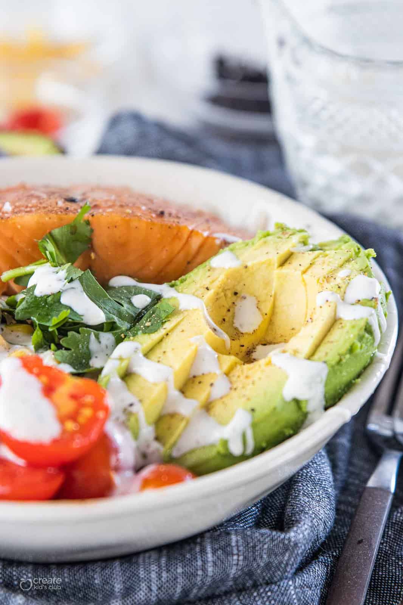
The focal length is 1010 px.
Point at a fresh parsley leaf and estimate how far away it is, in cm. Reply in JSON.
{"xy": [81, 348], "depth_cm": 36.6}
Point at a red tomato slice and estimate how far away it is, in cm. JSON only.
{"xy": [89, 473], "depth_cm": 32.1}
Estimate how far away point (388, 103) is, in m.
0.537
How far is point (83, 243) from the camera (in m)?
0.414
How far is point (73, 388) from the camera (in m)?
0.328
